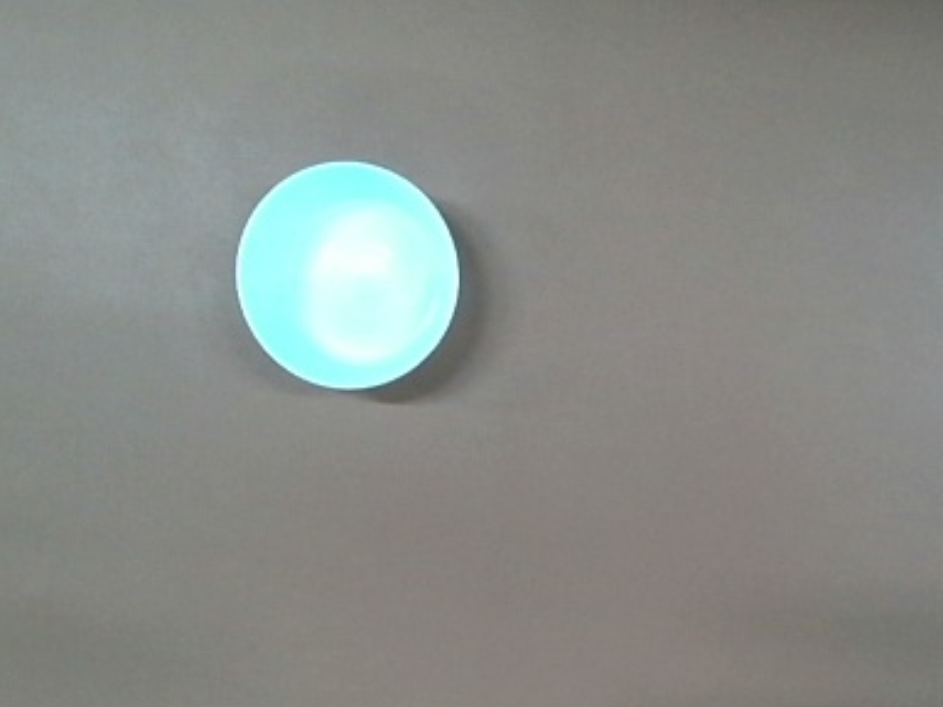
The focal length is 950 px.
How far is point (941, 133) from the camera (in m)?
0.534
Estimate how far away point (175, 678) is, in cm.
58.5
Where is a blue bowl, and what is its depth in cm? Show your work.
Pixel: (349, 273)
Edge pixels: (348, 163), (348, 391)
Size in the image = 391 - 163 = 228 px
True size ≈ 12.2 cm
Depth = focal length × true size / size in the image = 950 × 12.2 / 228 = 50.8 cm
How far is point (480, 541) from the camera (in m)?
0.570
